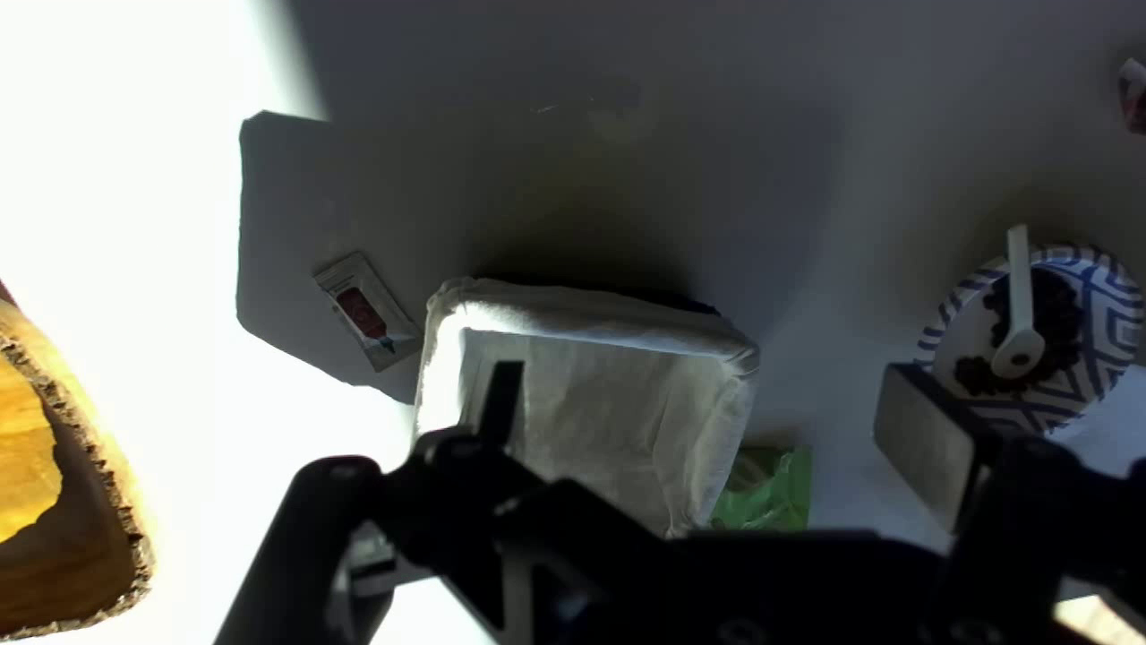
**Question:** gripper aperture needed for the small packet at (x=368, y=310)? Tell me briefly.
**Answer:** Maybe 1.4 inches.

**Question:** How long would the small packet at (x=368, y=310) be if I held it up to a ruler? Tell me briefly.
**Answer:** 2.9 inches, roughly.

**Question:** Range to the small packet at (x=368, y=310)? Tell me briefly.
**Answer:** 16.5 inches.

